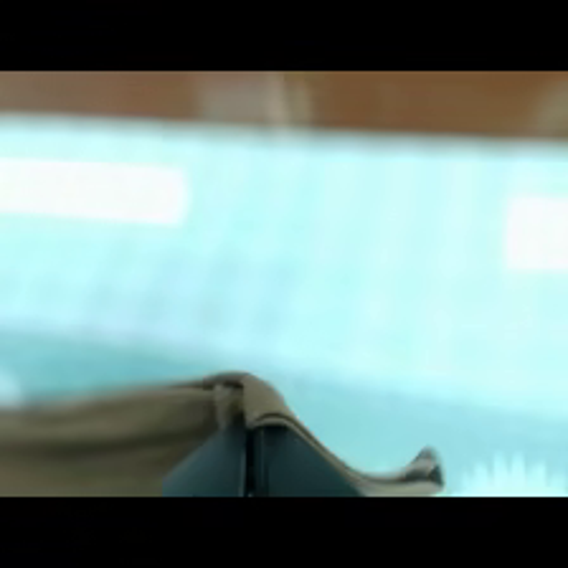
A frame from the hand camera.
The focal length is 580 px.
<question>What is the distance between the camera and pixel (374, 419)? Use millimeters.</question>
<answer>Around 622 mm.</answer>
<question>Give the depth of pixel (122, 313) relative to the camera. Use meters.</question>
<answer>0.730 m from the camera.</answer>
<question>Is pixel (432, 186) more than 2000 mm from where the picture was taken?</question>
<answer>No.</answer>
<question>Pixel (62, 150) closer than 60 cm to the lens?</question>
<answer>No.</answer>
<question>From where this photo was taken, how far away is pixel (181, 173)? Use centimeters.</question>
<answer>About 79.3 cm.</answer>
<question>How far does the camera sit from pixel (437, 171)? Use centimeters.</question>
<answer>It's about 72.7 cm away.</answer>
